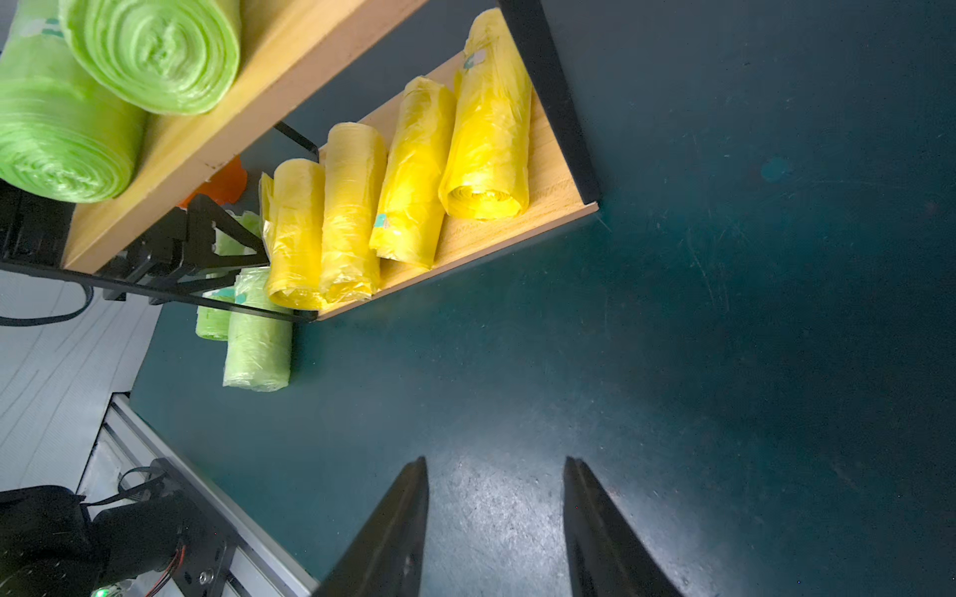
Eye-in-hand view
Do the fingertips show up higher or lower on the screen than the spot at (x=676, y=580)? Higher
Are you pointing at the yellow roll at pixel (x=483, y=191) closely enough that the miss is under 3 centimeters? Nope
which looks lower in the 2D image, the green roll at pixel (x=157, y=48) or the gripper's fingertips The gripper's fingertips
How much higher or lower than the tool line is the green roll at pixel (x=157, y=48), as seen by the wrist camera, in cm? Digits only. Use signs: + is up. 10.7
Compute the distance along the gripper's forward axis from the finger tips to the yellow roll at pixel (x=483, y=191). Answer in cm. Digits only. 17.9
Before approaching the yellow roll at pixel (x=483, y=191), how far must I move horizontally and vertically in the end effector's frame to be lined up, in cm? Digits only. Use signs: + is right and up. -0.2, 4.2
